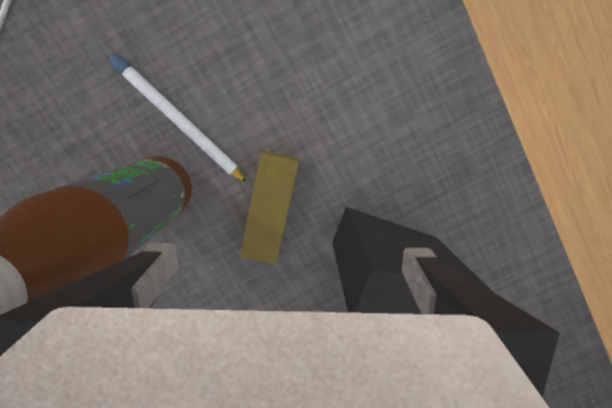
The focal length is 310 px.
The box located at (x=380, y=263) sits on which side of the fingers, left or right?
right

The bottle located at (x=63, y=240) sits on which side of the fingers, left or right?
left

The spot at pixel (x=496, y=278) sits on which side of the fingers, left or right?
right

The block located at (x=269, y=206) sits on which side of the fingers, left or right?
left

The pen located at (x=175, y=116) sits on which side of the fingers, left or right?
left

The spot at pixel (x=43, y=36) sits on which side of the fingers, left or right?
left

